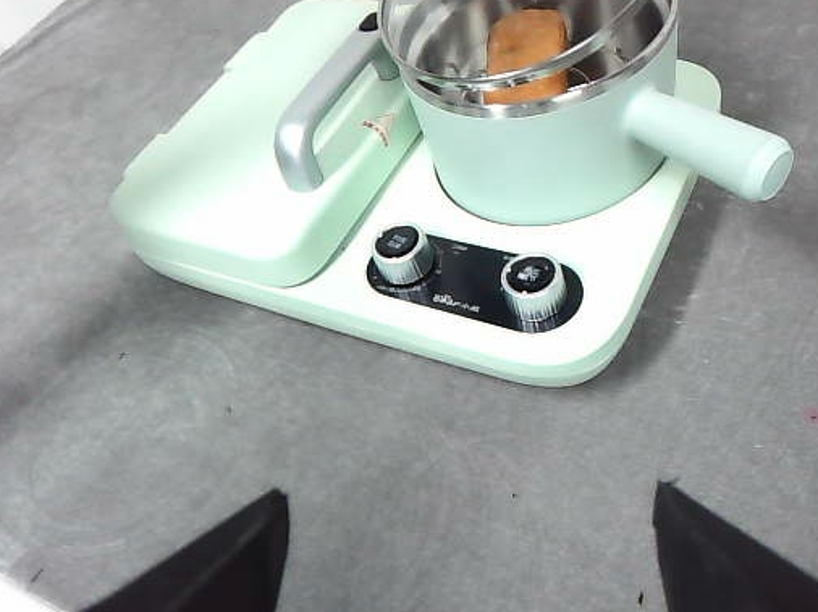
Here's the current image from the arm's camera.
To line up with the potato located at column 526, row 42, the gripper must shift right.
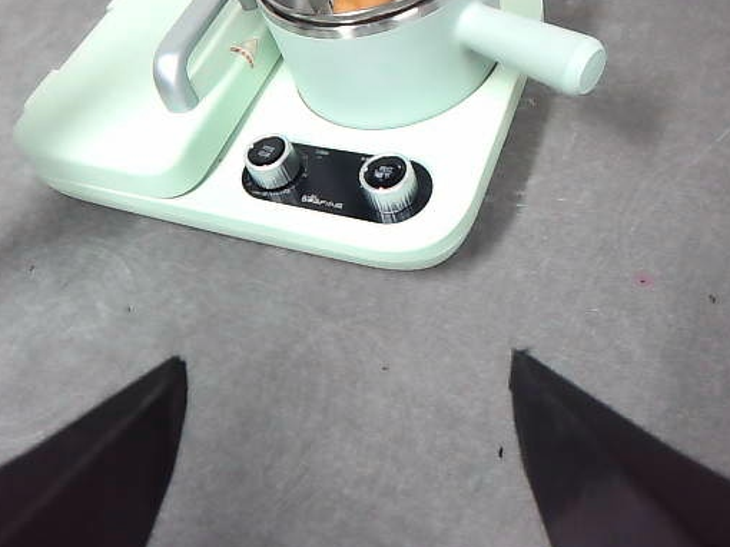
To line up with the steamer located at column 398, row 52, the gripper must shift right.
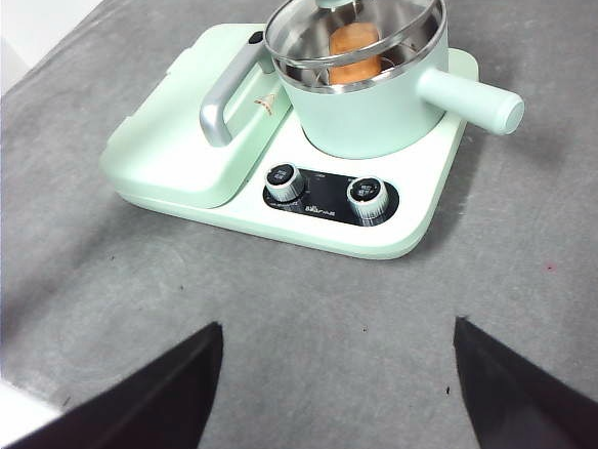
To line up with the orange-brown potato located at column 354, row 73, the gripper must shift right.
